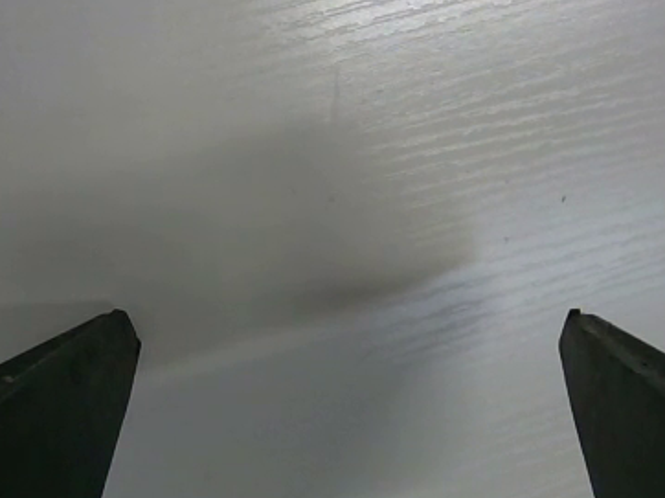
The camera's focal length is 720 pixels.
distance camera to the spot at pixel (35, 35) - 13.5 centimetres.
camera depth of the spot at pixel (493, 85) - 15.6 centimetres.
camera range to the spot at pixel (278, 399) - 16.8 centimetres.
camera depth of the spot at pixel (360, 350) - 16.8 centimetres.
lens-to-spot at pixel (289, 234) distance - 15.6 centimetres.
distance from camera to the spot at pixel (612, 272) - 17.8 centimetres.
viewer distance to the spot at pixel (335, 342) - 16.6 centimetres.
